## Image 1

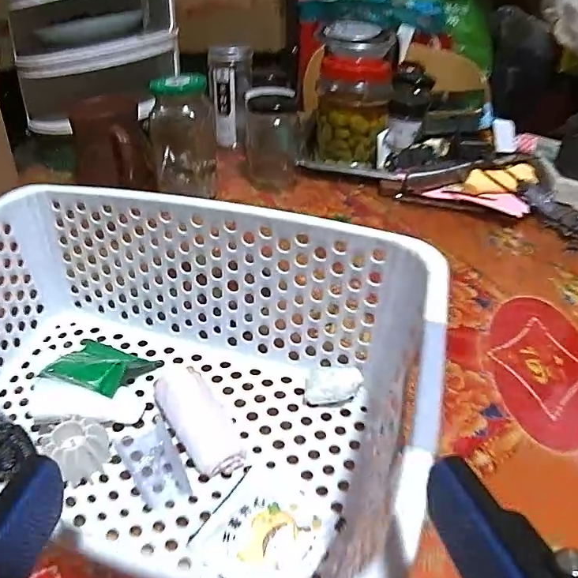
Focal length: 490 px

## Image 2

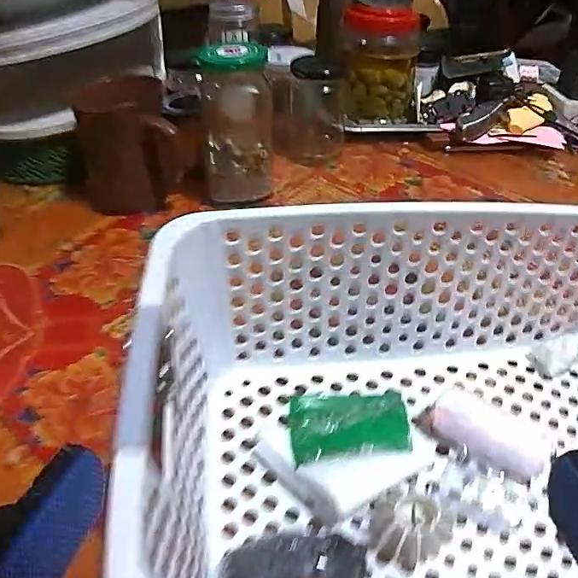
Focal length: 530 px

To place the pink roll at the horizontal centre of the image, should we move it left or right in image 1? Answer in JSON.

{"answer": "right"}

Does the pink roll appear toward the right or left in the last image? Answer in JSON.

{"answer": "right"}

